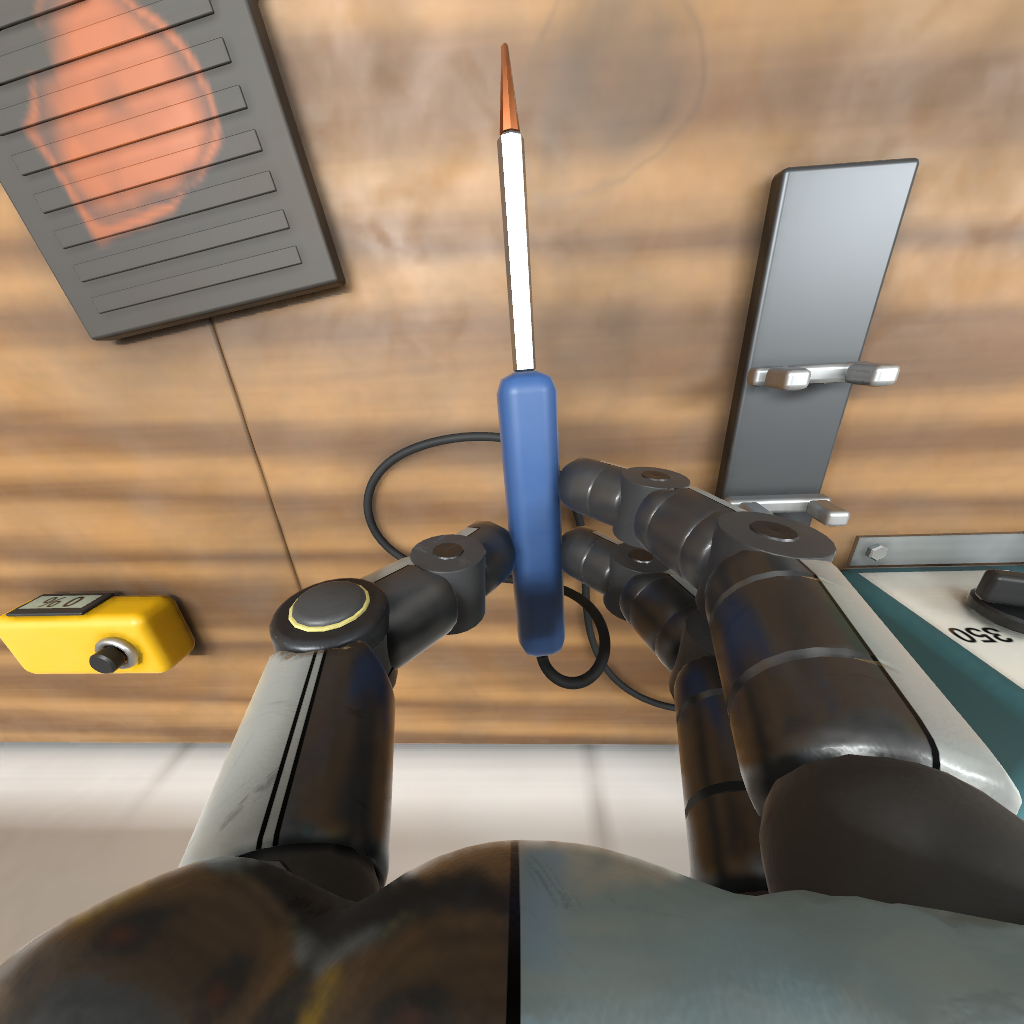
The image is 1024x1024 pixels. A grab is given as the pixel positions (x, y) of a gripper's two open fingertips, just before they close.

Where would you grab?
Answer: [[759, 406], [772, 342]]

